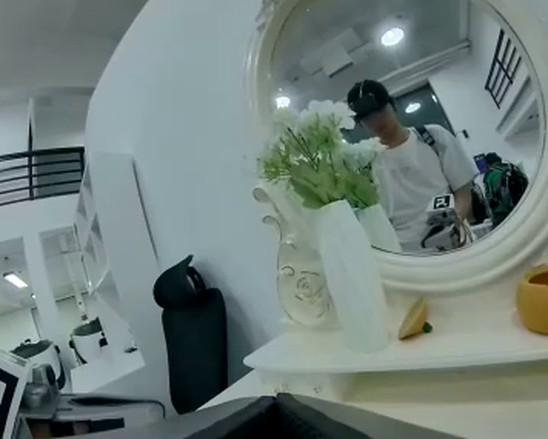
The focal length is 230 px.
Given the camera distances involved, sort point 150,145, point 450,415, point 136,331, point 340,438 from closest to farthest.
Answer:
point 340,438 < point 450,415 < point 136,331 < point 150,145

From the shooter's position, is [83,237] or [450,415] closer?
[450,415]

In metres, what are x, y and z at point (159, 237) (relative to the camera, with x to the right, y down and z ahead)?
(-0.574, 0.074, 1.109)

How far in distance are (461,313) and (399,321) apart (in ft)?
0.291

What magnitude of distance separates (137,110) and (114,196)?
540 millimetres

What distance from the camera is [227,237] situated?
0.741m

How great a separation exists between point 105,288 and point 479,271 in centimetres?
177.8

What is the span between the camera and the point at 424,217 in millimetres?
365

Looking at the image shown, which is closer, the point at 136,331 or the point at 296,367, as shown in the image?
the point at 296,367

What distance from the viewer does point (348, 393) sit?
0.287 m

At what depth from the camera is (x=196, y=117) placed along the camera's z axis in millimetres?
845

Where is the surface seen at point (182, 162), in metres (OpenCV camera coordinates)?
(-0.362, -0.236, 0.920)

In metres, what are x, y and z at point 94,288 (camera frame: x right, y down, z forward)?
(-1.318, 0.434, 1.410)

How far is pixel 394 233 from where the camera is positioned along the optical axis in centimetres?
40.6

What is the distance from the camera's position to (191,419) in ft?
0.216

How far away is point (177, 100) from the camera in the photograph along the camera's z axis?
944 mm

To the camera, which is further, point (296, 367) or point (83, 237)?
point (83, 237)

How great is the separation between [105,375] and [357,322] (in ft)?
4.368

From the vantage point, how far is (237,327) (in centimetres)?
72.8

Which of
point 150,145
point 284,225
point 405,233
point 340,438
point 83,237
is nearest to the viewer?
point 340,438

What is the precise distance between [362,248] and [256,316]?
48.9cm

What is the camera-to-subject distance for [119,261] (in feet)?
3.400

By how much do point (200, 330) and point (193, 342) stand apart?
74 mm
